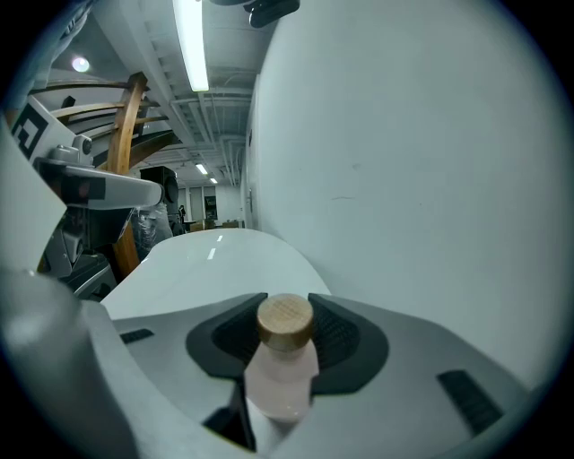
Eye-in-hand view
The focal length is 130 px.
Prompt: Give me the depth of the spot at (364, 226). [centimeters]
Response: Close to 16.5cm.

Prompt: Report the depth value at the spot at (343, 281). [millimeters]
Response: Close to 213mm.

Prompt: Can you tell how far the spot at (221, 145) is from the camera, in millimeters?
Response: Its depth is about 1777mm.

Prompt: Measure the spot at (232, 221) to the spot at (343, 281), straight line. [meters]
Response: Around 3.564m, point to point.

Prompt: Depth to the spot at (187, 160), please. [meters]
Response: Roughly 2.291m from the viewpoint.

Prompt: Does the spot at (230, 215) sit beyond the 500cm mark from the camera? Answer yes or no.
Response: no

